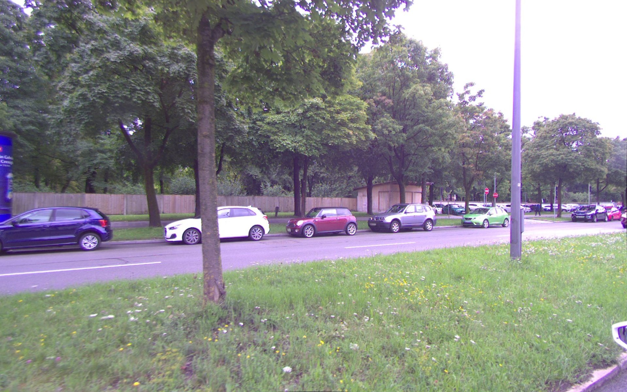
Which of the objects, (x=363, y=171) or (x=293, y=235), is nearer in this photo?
(x=293, y=235)

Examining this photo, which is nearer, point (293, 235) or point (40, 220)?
point (40, 220)

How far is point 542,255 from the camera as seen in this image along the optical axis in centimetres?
735

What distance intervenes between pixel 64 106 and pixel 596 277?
15247 millimetres

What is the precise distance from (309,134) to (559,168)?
106 feet

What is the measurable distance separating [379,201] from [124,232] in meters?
30.8

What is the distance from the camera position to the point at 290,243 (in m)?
11.7

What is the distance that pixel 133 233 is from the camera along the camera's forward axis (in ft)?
45.2

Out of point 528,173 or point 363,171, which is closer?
point 363,171

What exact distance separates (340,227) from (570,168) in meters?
34.1

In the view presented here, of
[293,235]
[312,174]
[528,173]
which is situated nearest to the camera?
[293,235]

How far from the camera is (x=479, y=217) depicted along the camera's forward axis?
2234cm

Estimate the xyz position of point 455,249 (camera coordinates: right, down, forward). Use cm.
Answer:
(359, 125, 829)

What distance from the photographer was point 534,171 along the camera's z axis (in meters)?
37.4

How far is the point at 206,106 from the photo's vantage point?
11.0ft

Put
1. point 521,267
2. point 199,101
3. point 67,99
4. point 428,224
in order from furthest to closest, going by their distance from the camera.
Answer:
point 428,224, point 67,99, point 521,267, point 199,101

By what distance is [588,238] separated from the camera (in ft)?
34.0

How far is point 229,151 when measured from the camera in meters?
23.4

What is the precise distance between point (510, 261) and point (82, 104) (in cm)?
1445

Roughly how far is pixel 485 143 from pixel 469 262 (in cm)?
2364

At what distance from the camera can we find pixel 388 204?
3877 cm

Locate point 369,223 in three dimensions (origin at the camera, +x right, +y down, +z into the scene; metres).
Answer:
(3.12, 1.38, 18.55)

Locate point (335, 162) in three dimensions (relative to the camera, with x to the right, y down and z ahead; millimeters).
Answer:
(2002, -3556, 32983)
